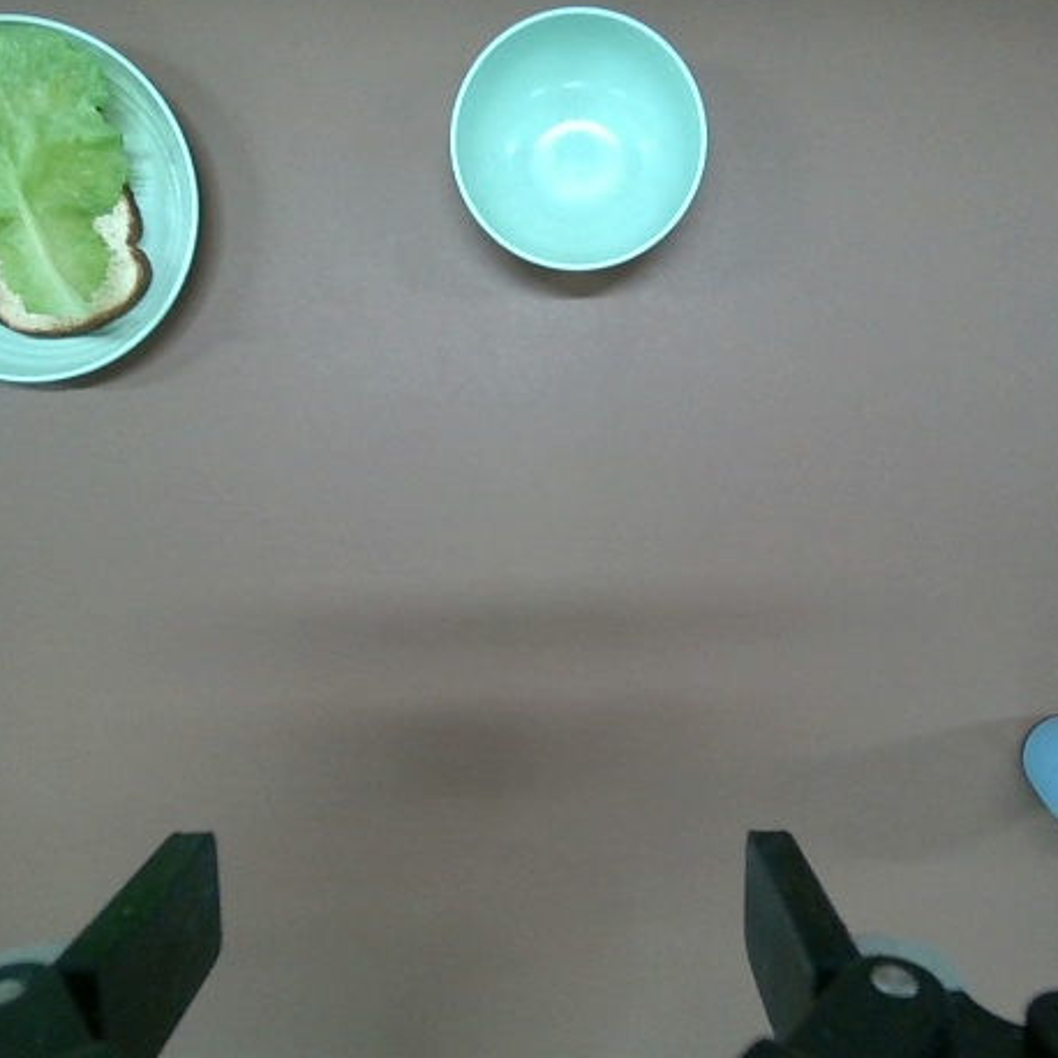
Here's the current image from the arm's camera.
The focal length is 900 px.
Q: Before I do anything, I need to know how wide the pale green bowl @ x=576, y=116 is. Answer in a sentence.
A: My estimate is 5 inches.
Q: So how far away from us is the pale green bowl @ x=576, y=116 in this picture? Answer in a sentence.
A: It's roughly 20 inches from the lens.
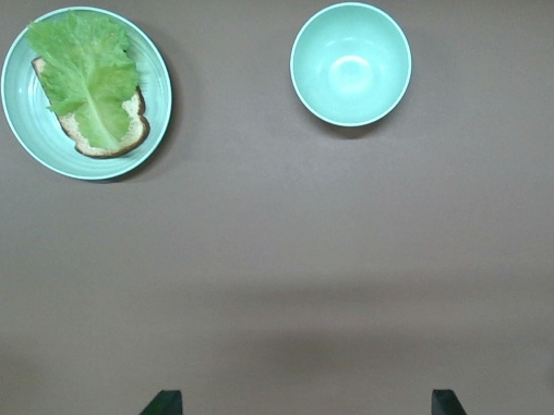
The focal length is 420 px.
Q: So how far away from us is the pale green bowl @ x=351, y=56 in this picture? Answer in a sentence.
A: It's roughly 20 inches from the lens.
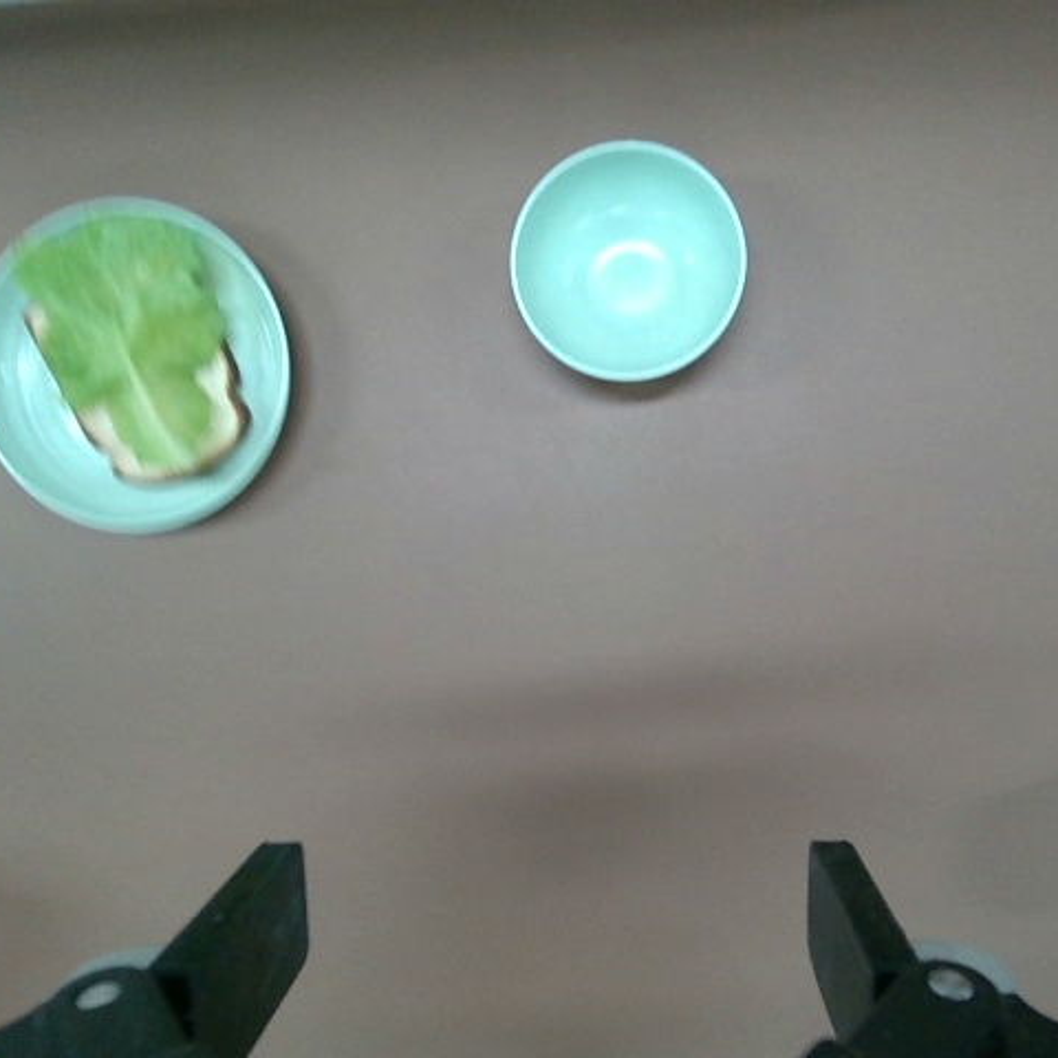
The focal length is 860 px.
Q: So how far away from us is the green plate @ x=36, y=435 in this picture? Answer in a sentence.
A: It's roughly 21 inches from the lens.
